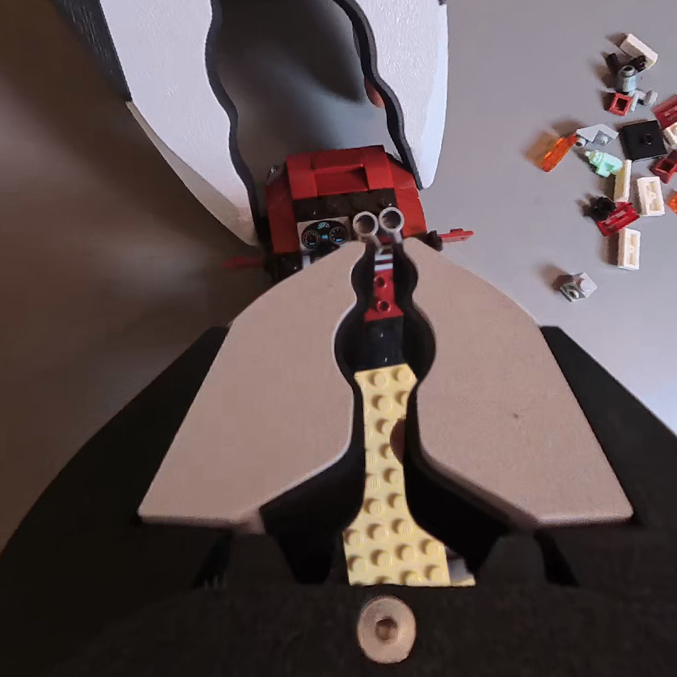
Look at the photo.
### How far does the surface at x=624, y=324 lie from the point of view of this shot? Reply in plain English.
It's 7.7 inches away.

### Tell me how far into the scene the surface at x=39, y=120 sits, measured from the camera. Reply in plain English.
That's 7.4 inches.

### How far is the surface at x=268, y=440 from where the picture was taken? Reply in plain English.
About 3.0 inches from the camera.

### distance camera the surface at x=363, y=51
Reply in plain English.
That's 5.5 inches.

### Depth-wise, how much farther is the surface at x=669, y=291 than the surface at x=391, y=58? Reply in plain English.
The surface at x=669, y=291 sits 2.4 inches further back.

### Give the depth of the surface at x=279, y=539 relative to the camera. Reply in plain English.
About 2.8 inches from the camera.

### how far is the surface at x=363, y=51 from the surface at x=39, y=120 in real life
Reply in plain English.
Straight line: 5.0 inches.

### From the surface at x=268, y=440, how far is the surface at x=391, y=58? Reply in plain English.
Approximately 4.5 inches.

